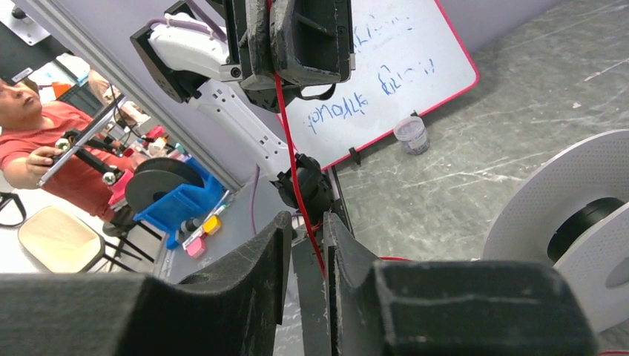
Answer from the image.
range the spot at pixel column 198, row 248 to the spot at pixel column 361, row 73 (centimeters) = 57.5
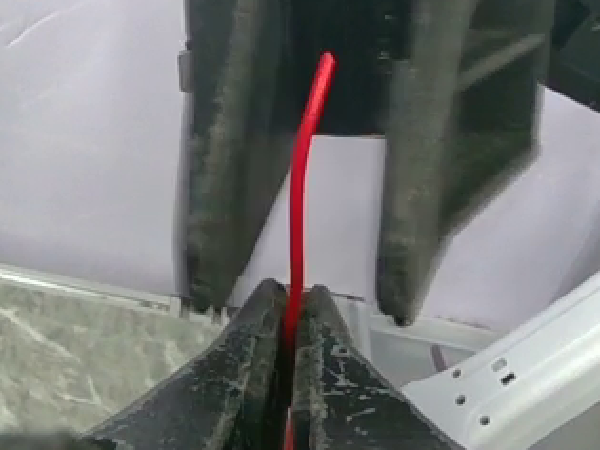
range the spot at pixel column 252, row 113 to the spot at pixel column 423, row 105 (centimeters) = 2.5
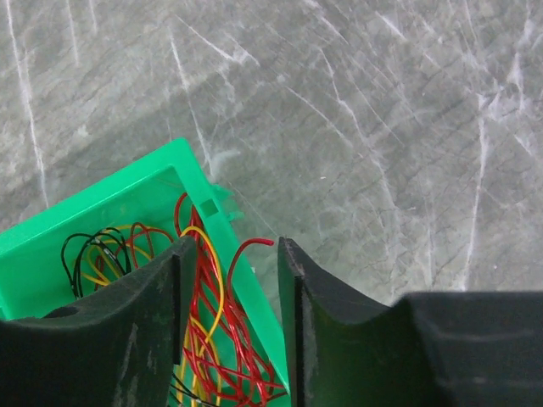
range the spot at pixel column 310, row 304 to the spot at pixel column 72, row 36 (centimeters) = 26.5
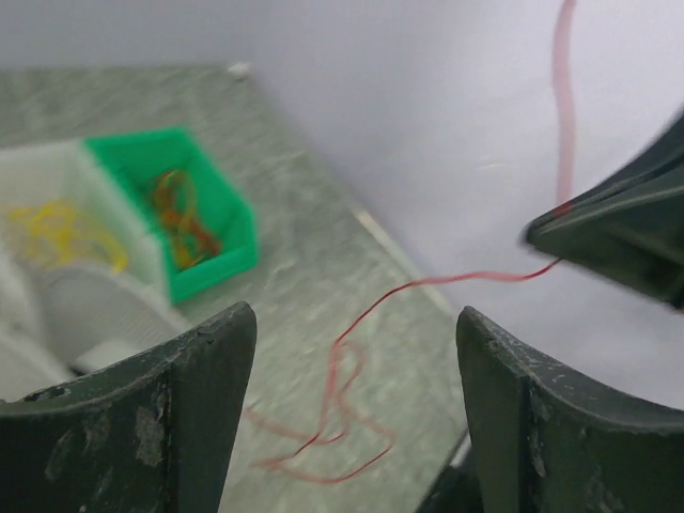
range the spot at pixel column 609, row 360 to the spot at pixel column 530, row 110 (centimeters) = 39.4
